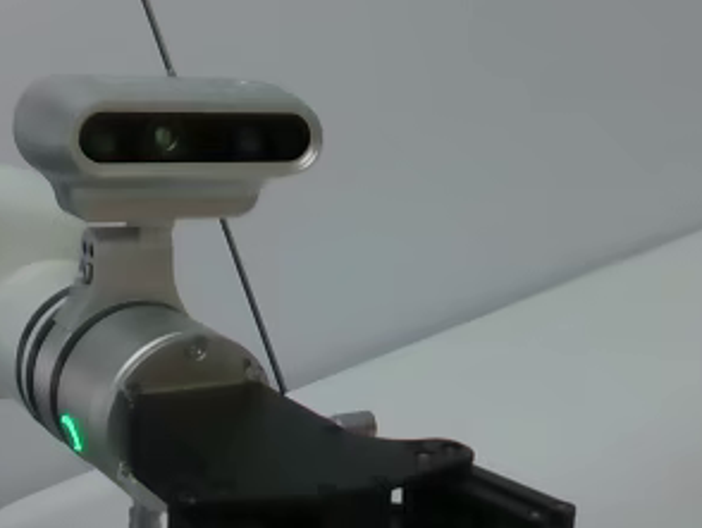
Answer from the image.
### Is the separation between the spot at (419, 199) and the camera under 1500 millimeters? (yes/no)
yes

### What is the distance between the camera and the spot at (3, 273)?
576 millimeters

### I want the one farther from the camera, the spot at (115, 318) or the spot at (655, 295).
the spot at (655, 295)

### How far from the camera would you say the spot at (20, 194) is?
587 millimeters

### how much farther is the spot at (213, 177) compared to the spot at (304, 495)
76 millimeters

